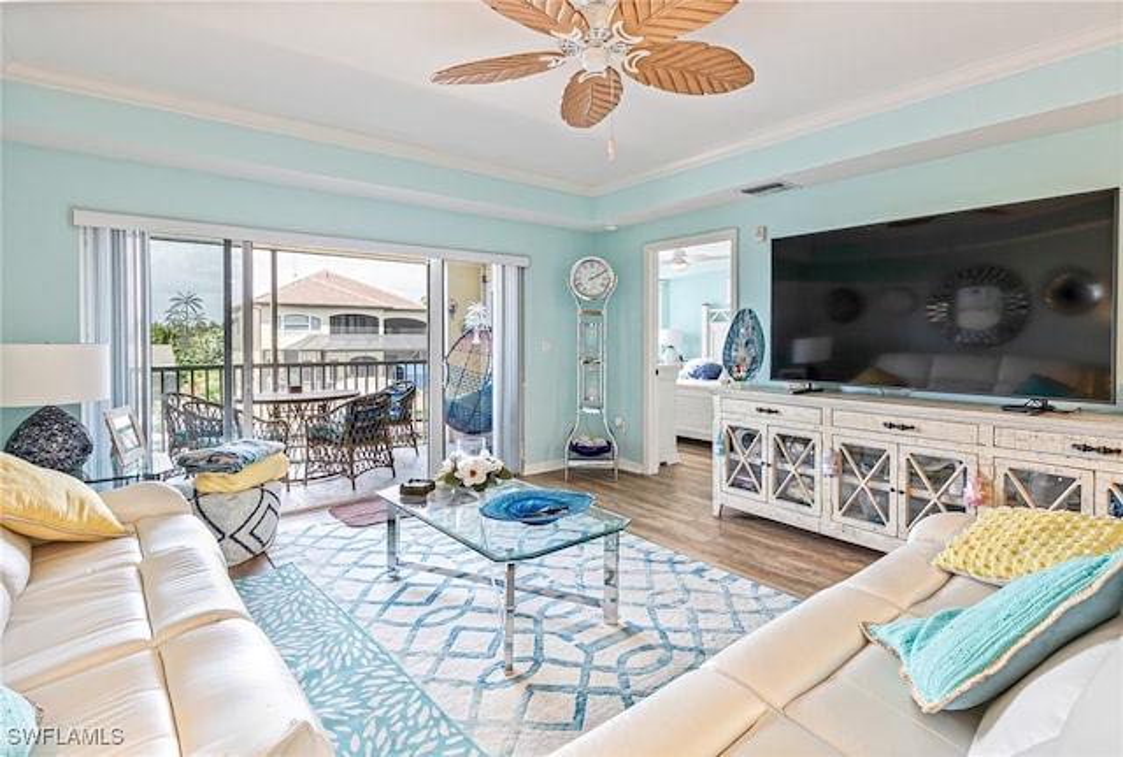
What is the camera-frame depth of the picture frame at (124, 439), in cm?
311.7
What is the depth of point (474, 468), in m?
2.852
